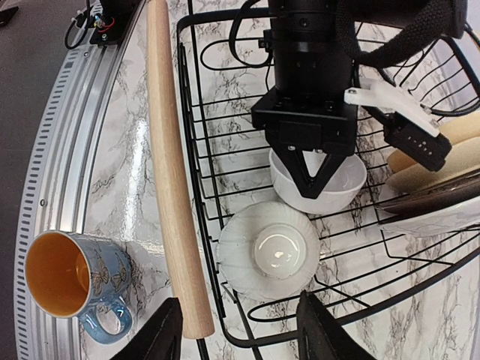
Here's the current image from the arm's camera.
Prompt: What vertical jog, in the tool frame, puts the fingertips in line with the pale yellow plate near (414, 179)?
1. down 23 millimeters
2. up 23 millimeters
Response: 1

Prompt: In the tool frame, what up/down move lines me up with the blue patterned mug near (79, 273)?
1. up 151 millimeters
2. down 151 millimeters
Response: 2

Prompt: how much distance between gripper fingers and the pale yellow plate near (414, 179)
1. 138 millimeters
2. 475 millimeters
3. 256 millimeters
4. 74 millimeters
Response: 3

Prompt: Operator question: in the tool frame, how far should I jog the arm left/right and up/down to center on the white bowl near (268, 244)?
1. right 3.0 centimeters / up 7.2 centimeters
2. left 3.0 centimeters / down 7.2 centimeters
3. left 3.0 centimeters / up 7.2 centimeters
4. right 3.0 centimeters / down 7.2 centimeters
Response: 4

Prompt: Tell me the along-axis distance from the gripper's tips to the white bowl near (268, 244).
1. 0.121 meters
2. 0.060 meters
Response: 1

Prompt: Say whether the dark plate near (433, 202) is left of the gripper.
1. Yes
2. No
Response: 2

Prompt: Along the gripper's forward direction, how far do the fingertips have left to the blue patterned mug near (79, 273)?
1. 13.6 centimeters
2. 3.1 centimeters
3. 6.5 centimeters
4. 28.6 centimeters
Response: 1

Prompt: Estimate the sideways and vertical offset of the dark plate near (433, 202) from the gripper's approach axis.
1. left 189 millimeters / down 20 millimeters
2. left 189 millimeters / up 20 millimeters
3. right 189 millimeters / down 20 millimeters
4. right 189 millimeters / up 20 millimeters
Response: 3

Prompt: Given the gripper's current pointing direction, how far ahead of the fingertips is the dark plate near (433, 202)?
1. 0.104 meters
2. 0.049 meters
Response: 1

